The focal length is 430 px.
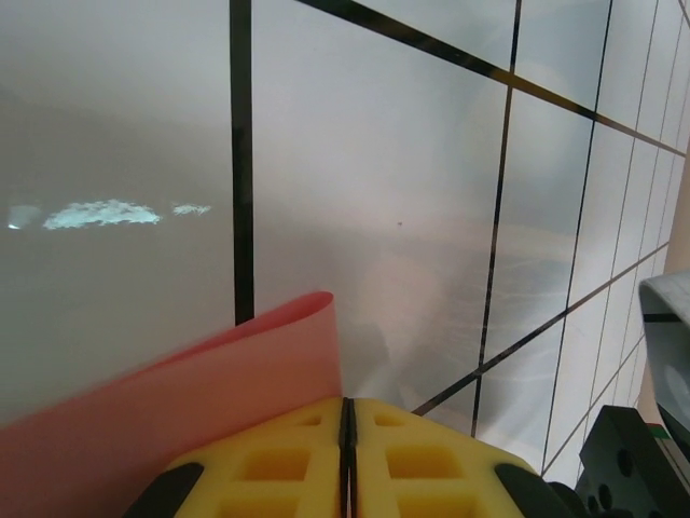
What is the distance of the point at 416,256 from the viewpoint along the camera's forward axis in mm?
112

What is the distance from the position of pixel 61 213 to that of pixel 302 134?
4.1 centimetres

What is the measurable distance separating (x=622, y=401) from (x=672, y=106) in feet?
0.955

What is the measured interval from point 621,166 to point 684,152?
0.301 m

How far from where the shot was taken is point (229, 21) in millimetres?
64

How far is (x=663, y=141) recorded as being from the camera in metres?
0.365

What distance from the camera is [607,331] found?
0.321 metres

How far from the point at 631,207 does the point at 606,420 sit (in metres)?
0.244

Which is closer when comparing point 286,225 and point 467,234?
point 286,225

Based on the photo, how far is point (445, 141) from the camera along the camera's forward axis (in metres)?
0.114

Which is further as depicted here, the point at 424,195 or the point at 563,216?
the point at 563,216

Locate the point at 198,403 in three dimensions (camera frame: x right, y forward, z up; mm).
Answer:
(-24, 70, -23)

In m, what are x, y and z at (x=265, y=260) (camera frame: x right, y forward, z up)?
(-0.014, 0.077, 0.000)

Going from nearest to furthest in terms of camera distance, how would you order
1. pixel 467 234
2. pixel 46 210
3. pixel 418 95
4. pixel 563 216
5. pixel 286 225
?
pixel 46 210 → pixel 286 225 → pixel 418 95 → pixel 467 234 → pixel 563 216

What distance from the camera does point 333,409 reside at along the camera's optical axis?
0.270 feet

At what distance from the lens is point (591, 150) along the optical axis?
0.212 meters

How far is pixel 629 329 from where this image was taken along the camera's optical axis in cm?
39.2

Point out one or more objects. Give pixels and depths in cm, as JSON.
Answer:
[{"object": "paper", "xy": [173, 395], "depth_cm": 6.6}]
